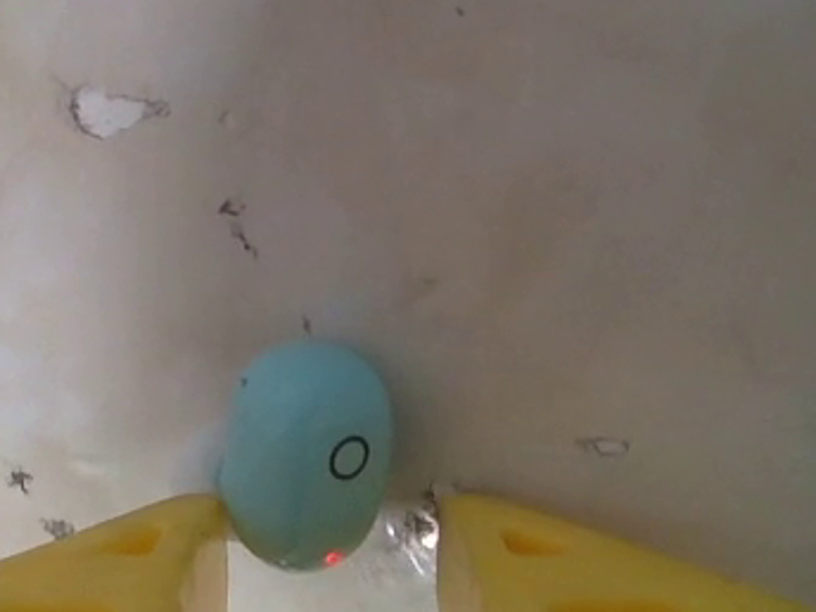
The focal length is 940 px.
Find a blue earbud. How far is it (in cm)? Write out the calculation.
Position in the image: (309, 444)
Edges: (279, 565), (334, 344)
Apparent size = sqrt((334 - 279)^2 + (565 - 344)^2) = 228 px
Physical size ≈ 2.2 cm
Depth = focal length * physical size / apparent size = 940 * 2.2 / 228 = 9.1 cm
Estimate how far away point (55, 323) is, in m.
0.11
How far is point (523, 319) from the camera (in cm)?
8.4
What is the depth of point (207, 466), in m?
0.10
